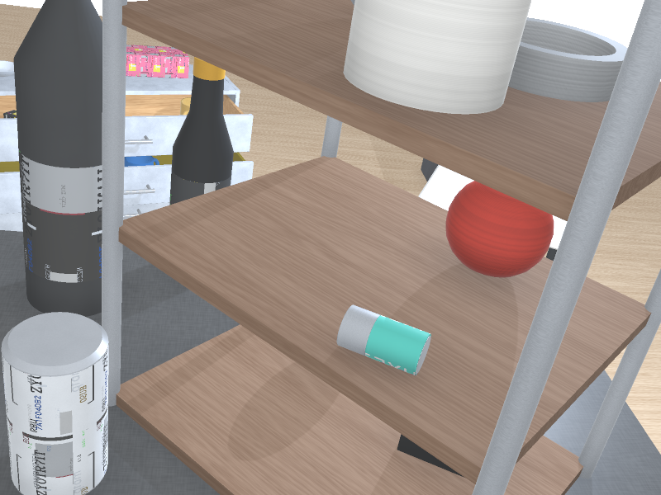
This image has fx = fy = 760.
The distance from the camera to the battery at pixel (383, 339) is 43.4cm.
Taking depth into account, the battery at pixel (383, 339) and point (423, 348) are 2.3cm apart.
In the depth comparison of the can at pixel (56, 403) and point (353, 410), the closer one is the can at pixel (56, 403).
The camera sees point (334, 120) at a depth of 68.9cm.
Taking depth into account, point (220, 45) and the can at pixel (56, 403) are 24.7cm apart.
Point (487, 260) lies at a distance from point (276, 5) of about 23.0cm.
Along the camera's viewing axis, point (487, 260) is 52.6cm out.
